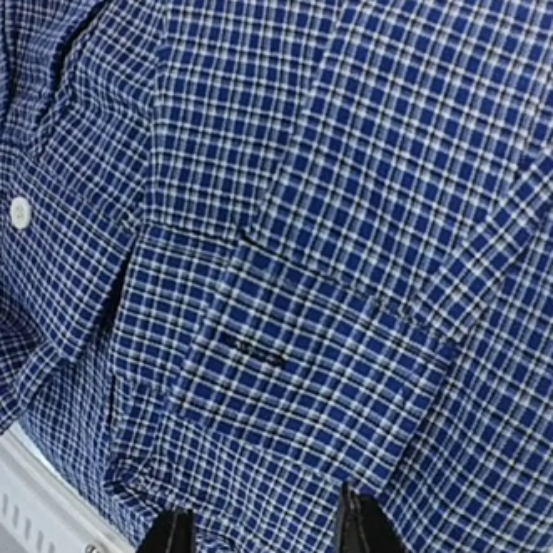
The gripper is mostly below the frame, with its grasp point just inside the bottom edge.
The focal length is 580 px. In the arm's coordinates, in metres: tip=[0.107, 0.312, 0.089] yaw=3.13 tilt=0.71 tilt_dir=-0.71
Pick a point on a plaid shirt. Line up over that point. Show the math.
Plaid shirt: pixel (336, 162)
Going straight down, the gripper lands at: (379, 430)
Gap right in the picture ≈ -0.012 m
Gap up in the picture ≈ 0.072 m
Picture right, in the arm's axes = (cos(yaw), sin(yaw)) = (cos(3.13), sin(3.13)) = (-1.000, 0.012)
Picture up, in the arm's axes = (-sin(yaw), cos(yaw)) = (-0.012, -1.000)
Move = gap right * picture right + gap up * picture up = -0.012 * (-1.000, 0.012) + 0.072 * (-0.012, -1.000) = (0.011, -0.072) m
Target = tip + move = (0.107, 0.312) + (0.011, -0.072) = (0.118, 0.240) m
Distance to move = sqrt(0.011^2 + (-0.072)^2) = 0.073 m
Lined up before moving (within 0.02 m)? 0.073 >= 0.02, so no
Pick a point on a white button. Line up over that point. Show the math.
White button: pixel (20, 206)
Going straight down, the gripper lands at: (379, 430)
Gap right in the picture ≈ -0.142 m
Gap up in the picture ≈ 0.065 m
Picture right, in the arm's axes = (cos(yaw), sin(yaw)) = (cos(3.13), sin(3.13)) = (-1.000, 0.012)
Picture up, in the arm's axes = (-sin(yaw), cos(yaw)) = (-0.012, -1.000)
Move = gap right * picture right + gap up * picture up = -0.142 * (-1.000, 0.012) + 0.065 * (-0.012, -1.000) = (0.141, -0.067) m
Target = tip + move = (0.107, 0.312) + (0.141, -0.067) = (0.248, 0.245) m
Distance to move = sqrt(0.141^2 + (-0.067)^2) = 0.156 m
Lined up before moving (within 0.02 m)? 0.156 >= 0.02, so no
